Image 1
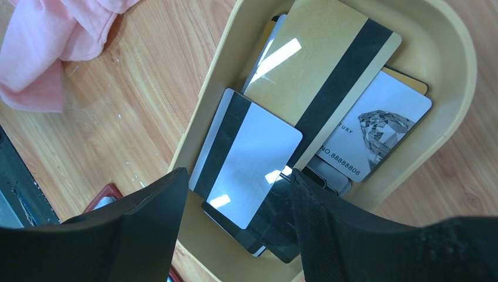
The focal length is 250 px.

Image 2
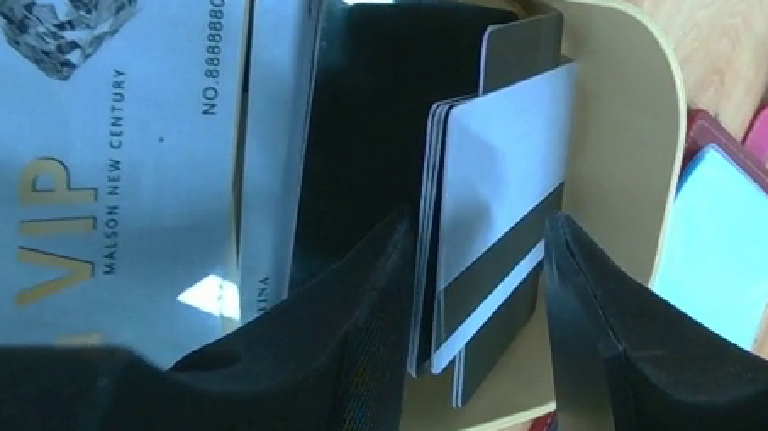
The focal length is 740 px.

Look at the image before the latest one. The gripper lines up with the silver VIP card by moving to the right.
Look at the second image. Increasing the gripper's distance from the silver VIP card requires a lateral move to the right.
